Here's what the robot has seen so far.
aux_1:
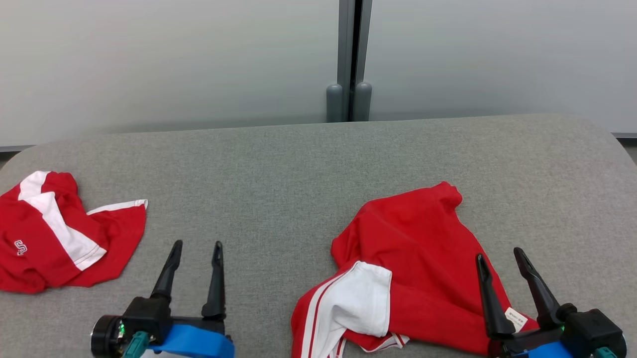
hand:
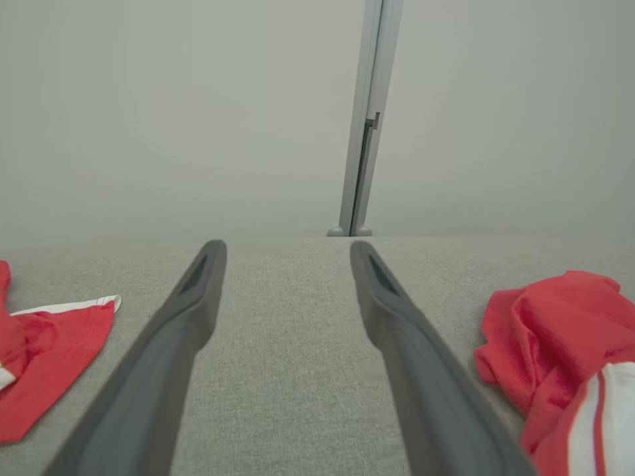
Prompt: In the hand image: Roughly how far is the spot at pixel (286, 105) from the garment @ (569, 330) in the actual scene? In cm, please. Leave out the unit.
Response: 56.0

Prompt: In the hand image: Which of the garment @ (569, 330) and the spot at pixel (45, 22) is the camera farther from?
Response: spot at pixel (45, 22)

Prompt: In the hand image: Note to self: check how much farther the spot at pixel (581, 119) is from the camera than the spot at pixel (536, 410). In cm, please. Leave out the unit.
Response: 54.2

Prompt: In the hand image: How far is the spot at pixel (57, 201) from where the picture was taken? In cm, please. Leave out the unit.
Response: 62.8

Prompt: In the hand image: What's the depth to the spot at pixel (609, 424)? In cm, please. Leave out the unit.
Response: 15.6

